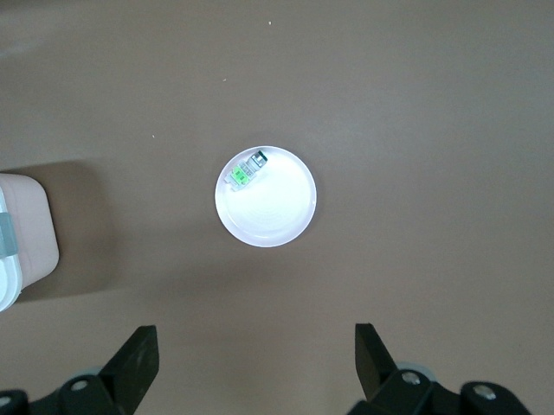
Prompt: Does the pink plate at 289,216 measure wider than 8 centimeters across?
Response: yes

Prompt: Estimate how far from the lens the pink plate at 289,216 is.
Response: 62.6 centimeters

